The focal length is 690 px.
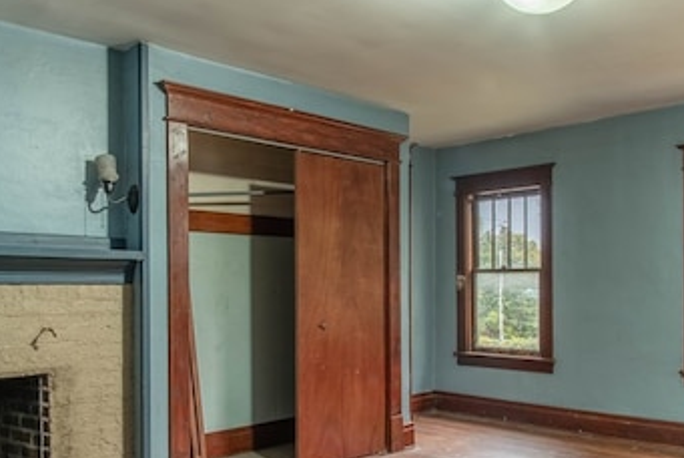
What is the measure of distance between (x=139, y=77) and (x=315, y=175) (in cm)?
134

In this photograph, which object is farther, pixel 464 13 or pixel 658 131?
pixel 658 131

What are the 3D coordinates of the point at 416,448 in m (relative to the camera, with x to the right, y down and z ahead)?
(0.58, 1.72, 5.22)

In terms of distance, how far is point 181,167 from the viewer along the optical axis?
13.6 ft

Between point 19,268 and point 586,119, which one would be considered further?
point 586,119

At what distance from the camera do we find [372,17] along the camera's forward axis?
361cm

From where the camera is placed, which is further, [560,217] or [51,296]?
[560,217]

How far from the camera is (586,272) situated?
18.8 feet

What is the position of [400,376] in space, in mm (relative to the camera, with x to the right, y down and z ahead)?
(460, 1158, 5270)

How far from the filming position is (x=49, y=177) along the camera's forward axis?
3.88m

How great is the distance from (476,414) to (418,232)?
1.90 metres

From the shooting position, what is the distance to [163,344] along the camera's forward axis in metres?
3.98

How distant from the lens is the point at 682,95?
4969 millimetres

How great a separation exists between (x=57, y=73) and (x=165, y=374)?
174cm

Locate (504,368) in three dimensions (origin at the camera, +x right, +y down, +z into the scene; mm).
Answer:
(1536, 1317, 6269)

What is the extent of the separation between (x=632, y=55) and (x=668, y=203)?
1661 millimetres

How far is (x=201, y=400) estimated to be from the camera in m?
4.76

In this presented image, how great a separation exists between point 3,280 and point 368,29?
227cm

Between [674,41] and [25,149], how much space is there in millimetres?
3598

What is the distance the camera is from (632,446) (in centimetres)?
508

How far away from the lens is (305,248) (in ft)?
15.7
